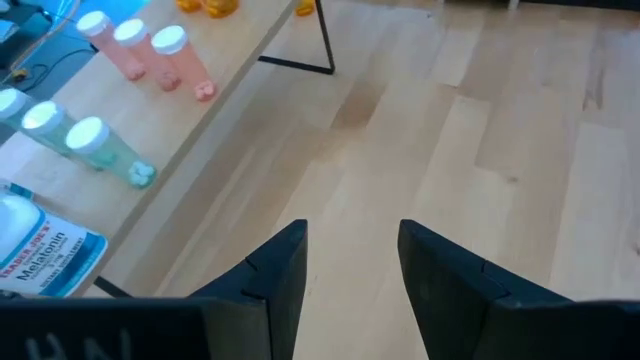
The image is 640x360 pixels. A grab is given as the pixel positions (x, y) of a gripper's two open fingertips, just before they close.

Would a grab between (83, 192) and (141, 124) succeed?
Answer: Yes

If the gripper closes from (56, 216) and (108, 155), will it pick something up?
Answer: No

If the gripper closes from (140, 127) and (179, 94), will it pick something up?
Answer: No

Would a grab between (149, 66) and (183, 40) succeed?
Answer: No

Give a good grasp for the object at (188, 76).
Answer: [[163, 81], [212, 52]]

